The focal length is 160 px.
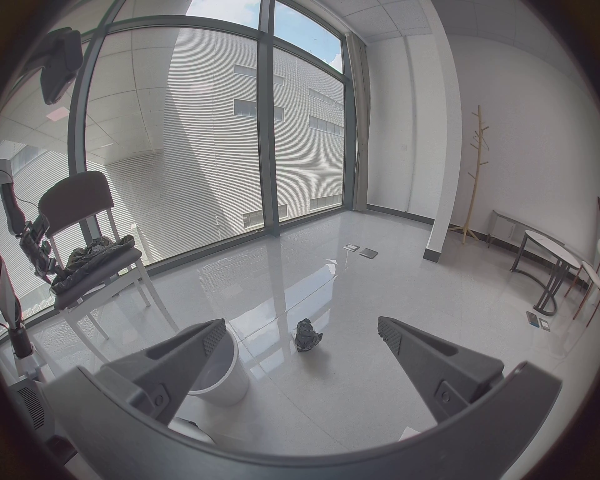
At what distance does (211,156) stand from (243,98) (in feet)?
2.046

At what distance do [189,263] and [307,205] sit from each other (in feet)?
4.820

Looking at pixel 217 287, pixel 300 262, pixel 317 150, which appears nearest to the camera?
pixel 217 287

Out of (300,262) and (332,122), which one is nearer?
(300,262)

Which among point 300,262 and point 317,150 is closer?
point 300,262

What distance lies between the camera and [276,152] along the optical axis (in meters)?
1.490

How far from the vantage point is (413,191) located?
2004 millimetres

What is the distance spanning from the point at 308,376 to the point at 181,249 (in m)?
1.288

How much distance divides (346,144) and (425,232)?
66.17 inches

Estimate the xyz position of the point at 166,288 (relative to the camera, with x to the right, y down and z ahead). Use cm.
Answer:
(-88.3, 32.3, 85.4)

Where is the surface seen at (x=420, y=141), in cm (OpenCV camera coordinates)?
(166.4, -136.0, 168.2)

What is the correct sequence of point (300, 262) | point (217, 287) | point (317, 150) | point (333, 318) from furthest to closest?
point (317, 150) > point (300, 262) > point (217, 287) > point (333, 318)

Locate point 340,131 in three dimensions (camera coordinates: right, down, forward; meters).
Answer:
(0.594, -1.591, 2.067)

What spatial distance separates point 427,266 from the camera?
1.054m

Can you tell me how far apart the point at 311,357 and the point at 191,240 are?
1243mm

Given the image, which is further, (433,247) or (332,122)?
(332,122)

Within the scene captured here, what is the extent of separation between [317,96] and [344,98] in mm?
628

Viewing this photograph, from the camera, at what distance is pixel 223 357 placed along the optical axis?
45.1 cm

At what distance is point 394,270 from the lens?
3.418 feet

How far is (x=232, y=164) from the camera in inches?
49.98

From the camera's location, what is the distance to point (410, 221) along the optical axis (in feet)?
6.727

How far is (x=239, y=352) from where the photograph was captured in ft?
1.808

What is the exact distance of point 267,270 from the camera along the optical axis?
108.9cm
